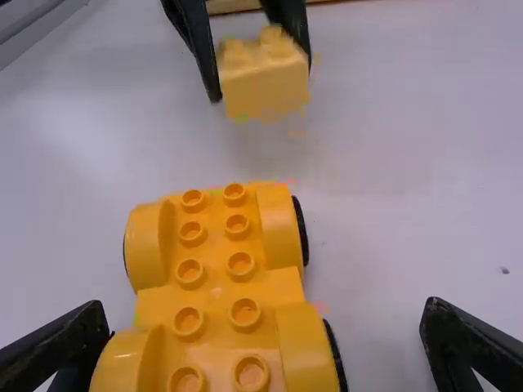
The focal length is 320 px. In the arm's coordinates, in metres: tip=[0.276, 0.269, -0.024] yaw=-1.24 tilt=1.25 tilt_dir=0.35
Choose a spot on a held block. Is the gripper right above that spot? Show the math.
Held block: pixel (263, 75)
Spot straight below the gripper: (264, 317)
Gap right in the picture ≈ 0.003 m
Gap up in the picture ≈ 0.073 m
Picture right, in the arm's axes = (cos(yaw), sin(yaw)) = (cos(-1.24), sin(-1.24)) = (0.325, -0.946)
Picture up, in the arm's axes = (-sin(yaw), cos(yaw)) = (0.946, 0.325)
Move = gap right × picture right + gap up × picture up = 0.003 × (0.325, -0.946) + 0.073 × (0.946, 0.325) = (0.070, 0.021) m
Target = tip + move = (0.276, 0.269) + (0.070, 0.021) = (0.346, 0.290) m
Distance to move = √(0.070² + 0.021²) = 0.073 m
Lined up (within 0.02 m)? 0.073 ≥ 0.02, so no
